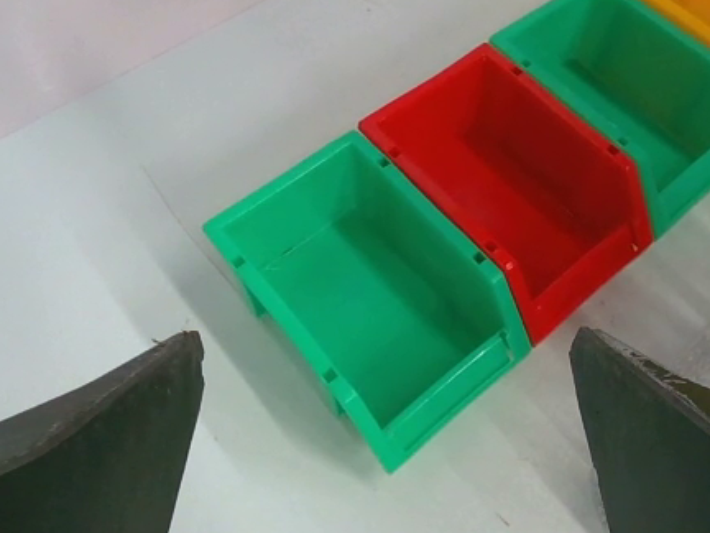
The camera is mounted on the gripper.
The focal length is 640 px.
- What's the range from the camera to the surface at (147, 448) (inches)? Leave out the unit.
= 4.6
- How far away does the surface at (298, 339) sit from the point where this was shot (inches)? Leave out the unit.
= 14.3
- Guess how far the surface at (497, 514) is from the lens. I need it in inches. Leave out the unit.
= 15.3
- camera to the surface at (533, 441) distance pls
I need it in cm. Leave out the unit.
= 40.8
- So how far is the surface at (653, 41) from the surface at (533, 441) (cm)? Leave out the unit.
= 32.0
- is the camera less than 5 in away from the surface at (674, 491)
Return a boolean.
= true
